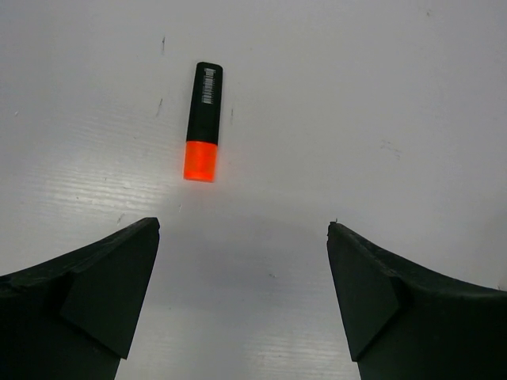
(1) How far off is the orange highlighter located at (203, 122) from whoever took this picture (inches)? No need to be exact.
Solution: The camera is 11 in from the orange highlighter located at (203, 122).
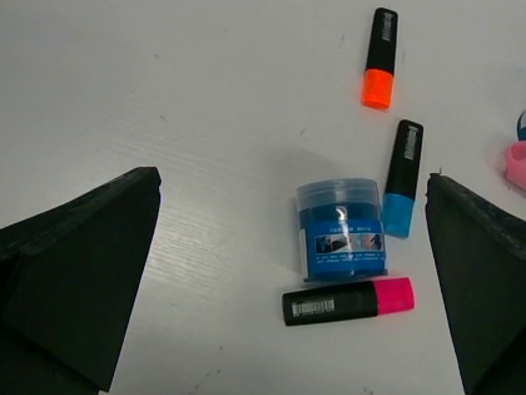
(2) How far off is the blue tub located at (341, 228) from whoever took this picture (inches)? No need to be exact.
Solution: The camera is 14 in from the blue tub located at (341, 228).
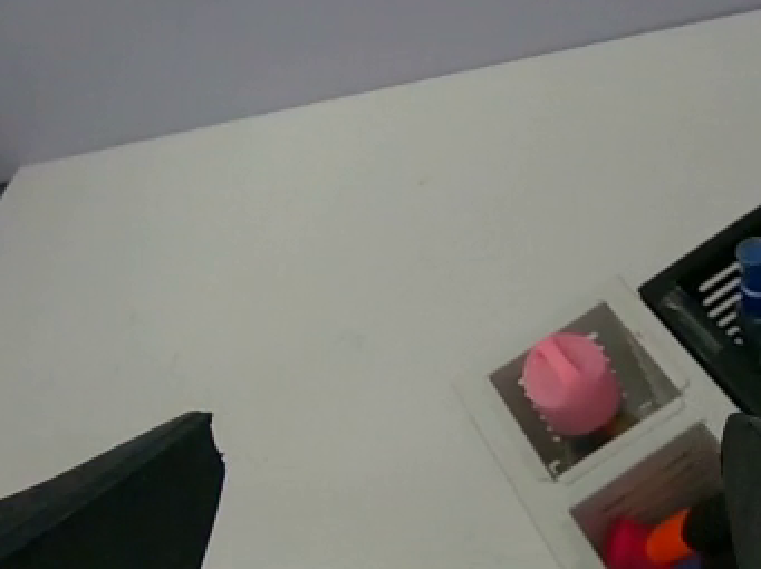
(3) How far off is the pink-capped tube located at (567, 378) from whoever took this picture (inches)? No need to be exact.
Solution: The camera is 16 in from the pink-capped tube located at (567, 378).
